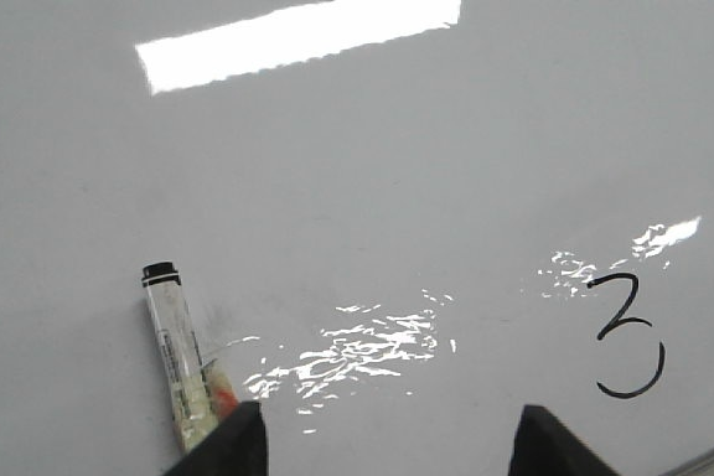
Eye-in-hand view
**How far ahead of the fingertips, in the direction they point, is the marker? (in inches) Round it. Format: JSON**
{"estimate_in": 6}

**left/right distance from the fingertips to the marker
(in inches) Round it. Format: JSON Positive means right.**
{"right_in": -3}

